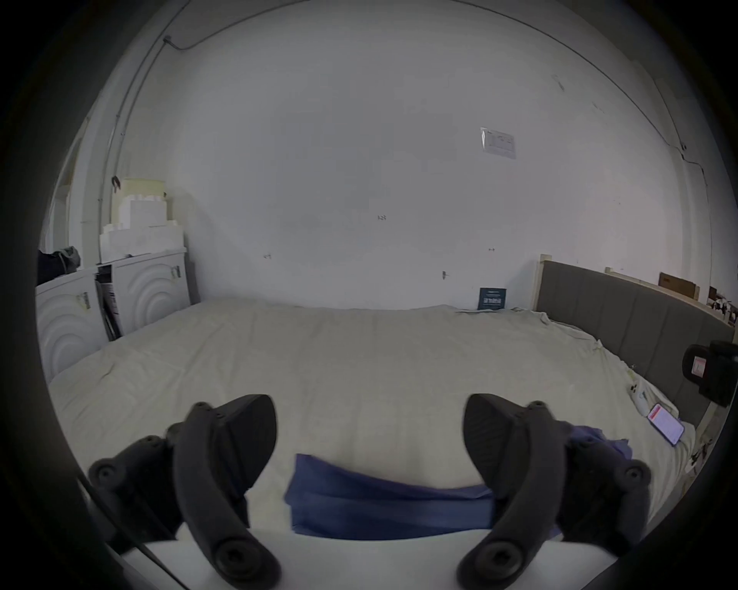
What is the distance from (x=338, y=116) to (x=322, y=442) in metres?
1.374

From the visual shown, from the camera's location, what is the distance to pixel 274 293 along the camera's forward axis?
3.912ft

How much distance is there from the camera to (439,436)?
13.57 inches

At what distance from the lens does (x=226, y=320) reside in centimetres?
83.4

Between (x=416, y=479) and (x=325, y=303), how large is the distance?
101.1 centimetres

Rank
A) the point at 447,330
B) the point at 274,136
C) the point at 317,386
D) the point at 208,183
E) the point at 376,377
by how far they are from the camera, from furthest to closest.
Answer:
the point at 208,183 → the point at 274,136 → the point at 447,330 → the point at 376,377 → the point at 317,386

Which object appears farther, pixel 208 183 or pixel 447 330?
pixel 208 183

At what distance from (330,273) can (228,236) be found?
2.299ft

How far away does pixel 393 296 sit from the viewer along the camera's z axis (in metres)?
1.156

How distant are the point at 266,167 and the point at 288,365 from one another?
3.559 ft

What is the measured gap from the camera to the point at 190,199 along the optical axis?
1.068 m

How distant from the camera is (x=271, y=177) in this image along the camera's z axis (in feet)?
3.358

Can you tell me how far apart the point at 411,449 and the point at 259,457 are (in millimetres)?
346

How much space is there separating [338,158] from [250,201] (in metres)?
0.557

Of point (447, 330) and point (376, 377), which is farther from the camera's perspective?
point (447, 330)

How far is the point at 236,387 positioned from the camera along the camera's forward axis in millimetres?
441

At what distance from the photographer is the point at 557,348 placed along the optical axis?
581 millimetres

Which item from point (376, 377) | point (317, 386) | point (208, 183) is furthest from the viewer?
point (208, 183)

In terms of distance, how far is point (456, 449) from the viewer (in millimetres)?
311

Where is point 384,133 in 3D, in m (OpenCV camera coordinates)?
(0.078, -0.851, 0.935)

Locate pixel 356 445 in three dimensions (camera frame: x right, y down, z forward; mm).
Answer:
(-23, 268, 330)

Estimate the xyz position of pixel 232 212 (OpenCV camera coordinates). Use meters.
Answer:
(-0.830, -0.500, 1.085)

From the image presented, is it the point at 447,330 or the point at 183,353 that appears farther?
the point at 447,330
